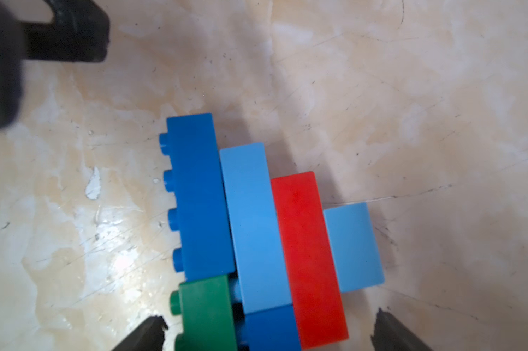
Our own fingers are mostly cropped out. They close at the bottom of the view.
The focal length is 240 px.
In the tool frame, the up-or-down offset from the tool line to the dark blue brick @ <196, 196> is 0.044 m up.
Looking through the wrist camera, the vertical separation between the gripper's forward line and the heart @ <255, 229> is 0.033 m up.
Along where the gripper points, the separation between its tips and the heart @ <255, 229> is 0.021 m.
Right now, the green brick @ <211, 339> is 0.022 m from the gripper tips.
